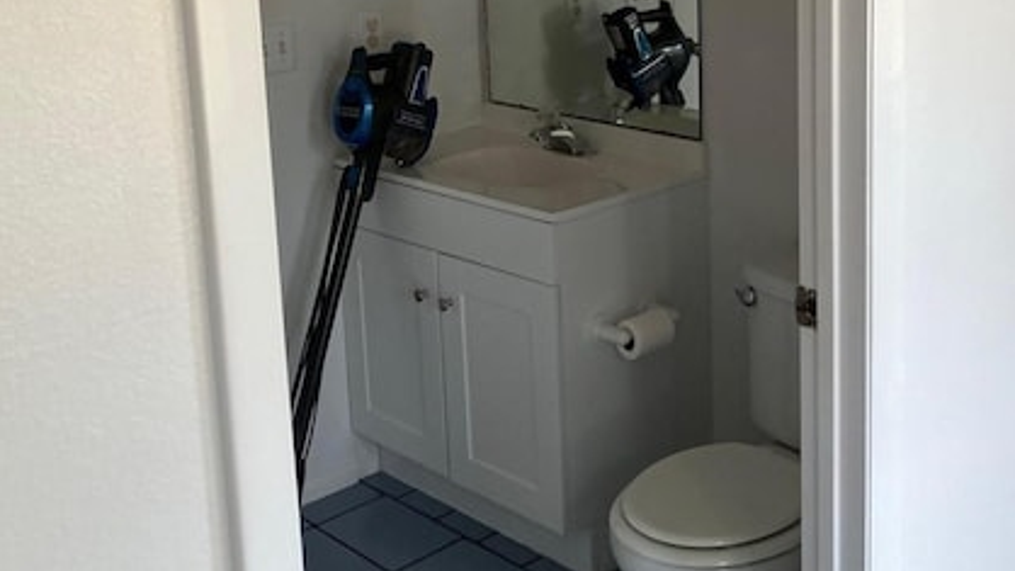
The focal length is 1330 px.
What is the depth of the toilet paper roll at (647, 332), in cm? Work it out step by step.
Edges: (616, 346), (678, 317)
Real size: about 14.3 cm
Size in the image = sqrt((678 - 616)^2 + (346 - 317)^2) = 68 px
Distance = focal length * real size / size in the image = 1330 * 14.3 / 68 = 279.7 cm
